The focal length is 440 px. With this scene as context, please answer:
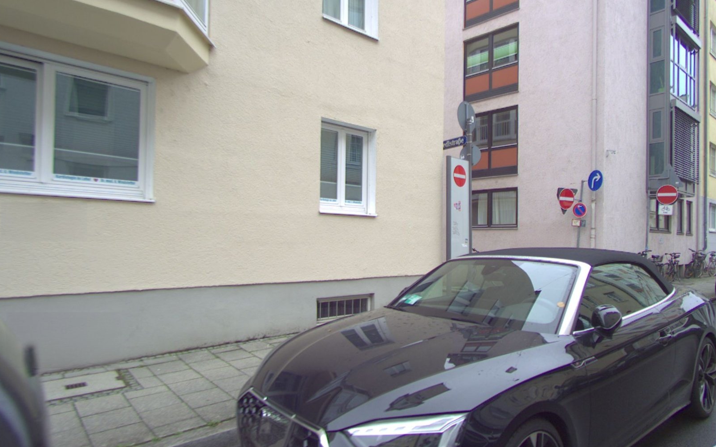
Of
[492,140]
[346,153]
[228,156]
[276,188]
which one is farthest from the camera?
[492,140]

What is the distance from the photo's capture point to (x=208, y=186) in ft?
17.8

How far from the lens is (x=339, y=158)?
691 cm

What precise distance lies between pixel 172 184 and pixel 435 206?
181 inches

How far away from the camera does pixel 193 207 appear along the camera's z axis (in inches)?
209

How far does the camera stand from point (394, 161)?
24.3 feet

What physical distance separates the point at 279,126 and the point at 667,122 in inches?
550

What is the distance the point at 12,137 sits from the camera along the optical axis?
14.7ft

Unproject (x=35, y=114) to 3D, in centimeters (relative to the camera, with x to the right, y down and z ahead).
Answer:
(-327, -106, 457)

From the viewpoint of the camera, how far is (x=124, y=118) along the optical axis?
199 inches

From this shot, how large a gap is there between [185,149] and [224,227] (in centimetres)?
101

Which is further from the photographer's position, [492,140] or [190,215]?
[492,140]

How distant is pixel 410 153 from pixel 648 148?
11.3 meters

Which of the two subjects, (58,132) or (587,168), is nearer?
(58,132)

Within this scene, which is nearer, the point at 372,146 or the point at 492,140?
the point at 372,146

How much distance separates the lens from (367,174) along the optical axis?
7.28 metres

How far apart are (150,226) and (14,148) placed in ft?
4.63

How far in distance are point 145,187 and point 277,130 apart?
5.95 feet

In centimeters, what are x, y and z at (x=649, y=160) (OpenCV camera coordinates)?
(967, -200, 1455)

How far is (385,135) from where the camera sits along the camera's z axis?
23.9 feet

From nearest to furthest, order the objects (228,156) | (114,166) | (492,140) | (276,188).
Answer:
(114,166)
(228,156)
(276,188)
(492,140)

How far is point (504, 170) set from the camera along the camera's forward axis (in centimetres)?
1488

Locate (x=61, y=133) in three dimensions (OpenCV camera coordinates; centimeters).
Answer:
(-308, -90, 467)
